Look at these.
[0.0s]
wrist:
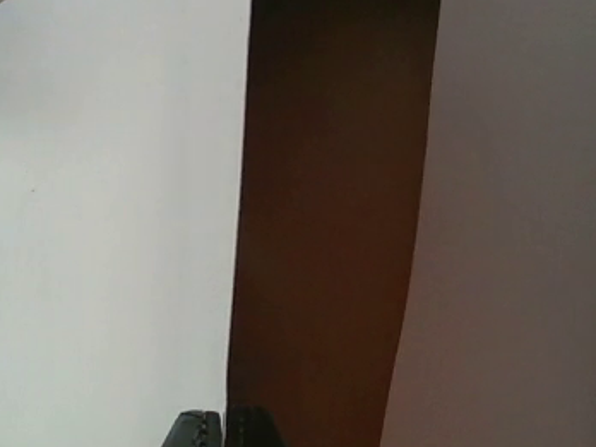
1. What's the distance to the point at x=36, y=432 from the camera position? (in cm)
29.2 centimetres or so.
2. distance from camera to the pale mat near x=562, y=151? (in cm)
Maybe 14.4 centimetres.
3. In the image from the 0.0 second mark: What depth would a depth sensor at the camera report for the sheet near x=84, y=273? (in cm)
I'd estimate 26.2 centimetres.
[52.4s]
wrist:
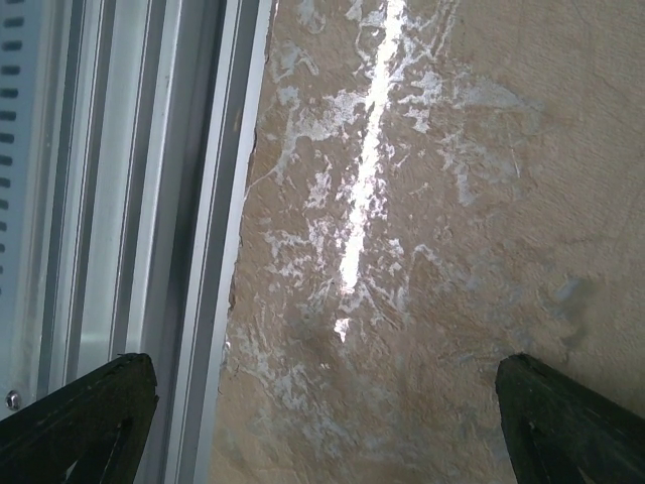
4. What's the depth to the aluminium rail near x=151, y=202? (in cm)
Around 15.0 centimetres.
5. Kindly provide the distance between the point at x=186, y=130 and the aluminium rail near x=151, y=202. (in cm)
approx 3.0 centimetres
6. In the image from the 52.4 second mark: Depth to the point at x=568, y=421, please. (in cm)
6.8 centimetres, roughly.
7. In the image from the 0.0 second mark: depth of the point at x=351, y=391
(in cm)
17.8 centimetres, roughly.
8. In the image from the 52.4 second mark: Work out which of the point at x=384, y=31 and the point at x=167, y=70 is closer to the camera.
The point at x=384, y=31 is in front.
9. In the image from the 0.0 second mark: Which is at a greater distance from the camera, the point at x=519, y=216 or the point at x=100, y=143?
Looks like the point at x=100, y=143.
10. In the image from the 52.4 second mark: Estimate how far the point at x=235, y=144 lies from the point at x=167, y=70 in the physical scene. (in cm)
Somewhere around 4.1 centimetres.
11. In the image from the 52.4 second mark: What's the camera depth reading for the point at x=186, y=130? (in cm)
I'd say 15.0 centimetres.
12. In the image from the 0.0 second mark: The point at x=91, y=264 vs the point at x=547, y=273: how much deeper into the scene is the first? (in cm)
About 11.2 centimetres further away.
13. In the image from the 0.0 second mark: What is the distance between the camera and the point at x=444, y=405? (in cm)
That's 15.9 centimetres.
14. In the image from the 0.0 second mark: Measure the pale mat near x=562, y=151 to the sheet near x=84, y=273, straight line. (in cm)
approx 18.6 centimetres
